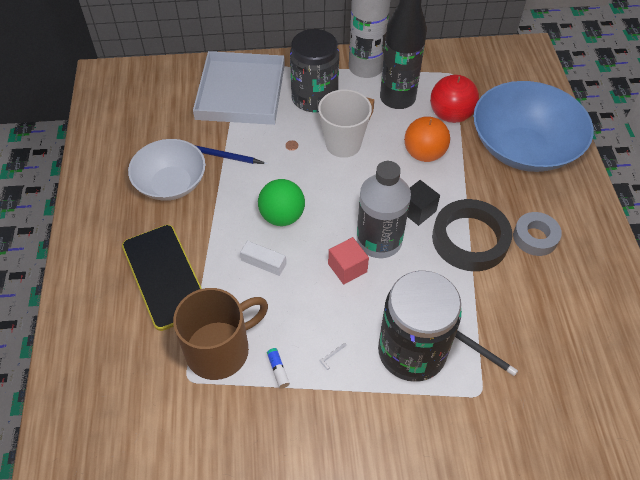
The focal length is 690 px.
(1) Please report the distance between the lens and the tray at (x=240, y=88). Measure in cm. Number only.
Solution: 115.0
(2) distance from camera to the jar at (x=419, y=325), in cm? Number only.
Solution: 75.7
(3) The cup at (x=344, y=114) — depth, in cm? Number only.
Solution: 107.1
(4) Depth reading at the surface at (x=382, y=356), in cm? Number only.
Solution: 85.6
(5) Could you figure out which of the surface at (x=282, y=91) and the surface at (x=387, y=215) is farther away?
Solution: surface at (x=282, y=91)
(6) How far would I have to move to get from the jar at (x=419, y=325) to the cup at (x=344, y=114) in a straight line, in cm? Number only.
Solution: 43.2
